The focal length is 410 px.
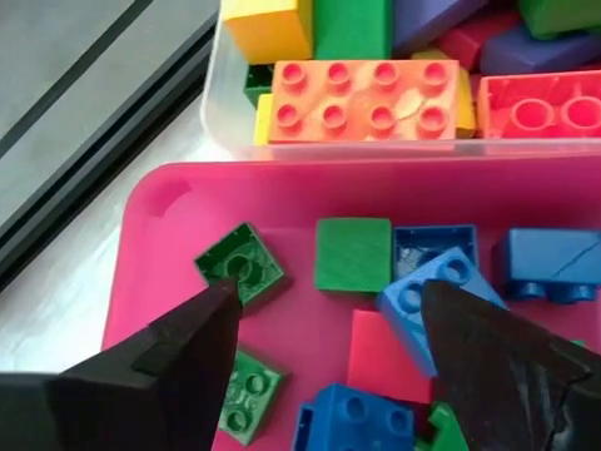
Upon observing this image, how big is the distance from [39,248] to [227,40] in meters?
0.167

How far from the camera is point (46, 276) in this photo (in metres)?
0.230

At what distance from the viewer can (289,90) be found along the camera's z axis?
146 millimetres

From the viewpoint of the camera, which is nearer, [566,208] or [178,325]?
[178,325]

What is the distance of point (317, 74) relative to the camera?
0.479ft

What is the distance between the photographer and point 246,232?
0.183 m

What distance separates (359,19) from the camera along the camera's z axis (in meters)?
0.164

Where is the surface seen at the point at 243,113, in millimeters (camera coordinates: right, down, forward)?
(-25, -49, 176)

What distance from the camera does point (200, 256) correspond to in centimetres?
18.1

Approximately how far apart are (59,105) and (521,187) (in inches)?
67.01

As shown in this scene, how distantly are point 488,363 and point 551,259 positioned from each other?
87 millimetres

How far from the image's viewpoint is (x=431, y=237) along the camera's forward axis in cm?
16.5

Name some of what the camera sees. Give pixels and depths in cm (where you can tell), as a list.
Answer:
- clear tray [217,119]
- pink tray [167,199]: 16.2 cm

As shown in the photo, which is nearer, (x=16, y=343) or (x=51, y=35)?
(x=16, y=343)

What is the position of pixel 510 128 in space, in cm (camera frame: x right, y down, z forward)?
(7.3, -3.4, 14.5)

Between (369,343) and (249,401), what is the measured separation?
5.6 centimetres

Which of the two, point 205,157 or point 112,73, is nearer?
point 205,157

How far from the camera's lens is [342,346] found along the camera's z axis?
180 mm
